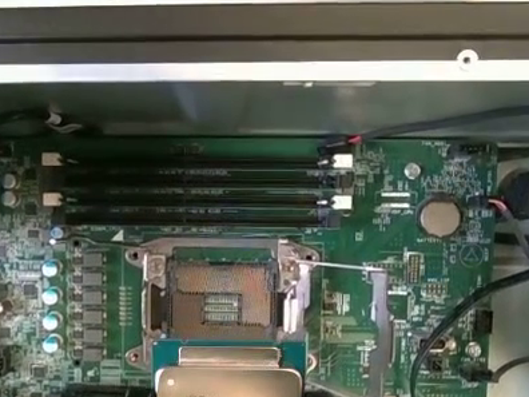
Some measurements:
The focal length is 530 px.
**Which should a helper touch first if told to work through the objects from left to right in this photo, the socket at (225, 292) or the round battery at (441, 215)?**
The socket.

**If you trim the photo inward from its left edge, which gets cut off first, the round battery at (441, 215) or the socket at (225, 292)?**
The socket.

